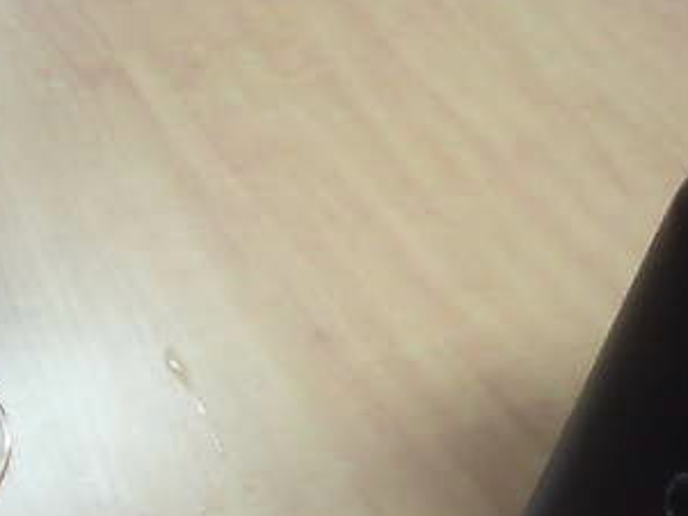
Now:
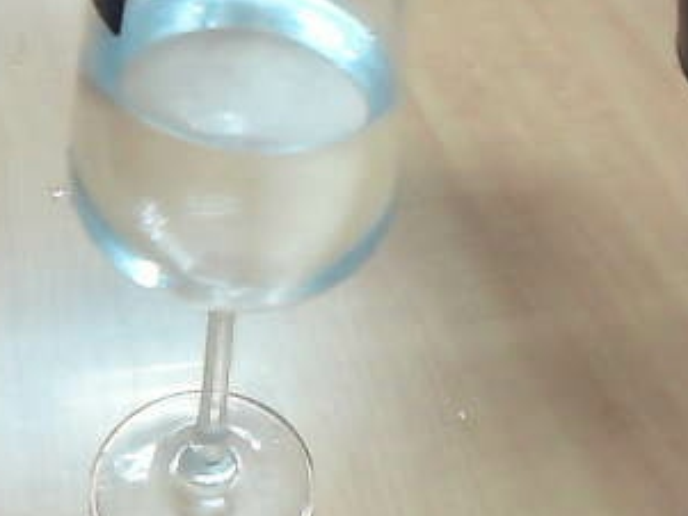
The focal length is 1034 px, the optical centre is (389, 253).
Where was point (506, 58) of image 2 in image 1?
[225, 34]
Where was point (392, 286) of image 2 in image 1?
[100, 248]
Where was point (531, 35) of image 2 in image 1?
[251, 12]
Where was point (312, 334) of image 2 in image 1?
[12, 300]
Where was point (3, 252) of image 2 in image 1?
out of view
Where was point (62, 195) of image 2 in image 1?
out of view
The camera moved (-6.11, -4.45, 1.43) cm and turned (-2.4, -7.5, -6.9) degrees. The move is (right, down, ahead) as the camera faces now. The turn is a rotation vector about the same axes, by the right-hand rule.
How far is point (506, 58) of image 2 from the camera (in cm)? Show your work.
In image 1: (225, 34)
Lens distortion: small
With the camera's turn undone = (225, 34) rotated by (2.4, 7.5, 6.9) degrees = (390, -19)
Shift in x = 390 - 506 = -116 px
Pixels from centre = 390 - 389 = 1 px
Depth = (focal length * move right - pixels from centre * move ahead) / shift = (1034 * (-6.11) - 1 * 1.43) / (-116) = (-6317.74 - 1.43) / (-116) = -6319.17 / (-116) = 54.5 cm
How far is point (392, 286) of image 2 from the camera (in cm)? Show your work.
In image 1: (100, 248)
Lens distortion: small
With the camera's turn undone = (100, 248) rotated by (2.4, 7.5, 6.9) degrees = (246, 180)
Shift in x = 246 - 392 = -146 px
Pixels from centre = 246 - 389 = -143 px
Depth = (focal length * move right - pixels from centre * move ahead) / shift = (1034 * (-6.11) - (-143) * 1.43) / (-146) = (-6317.74 - (-204.49)) / (-146) = -6113.25 / (-146) = 41.9 cm
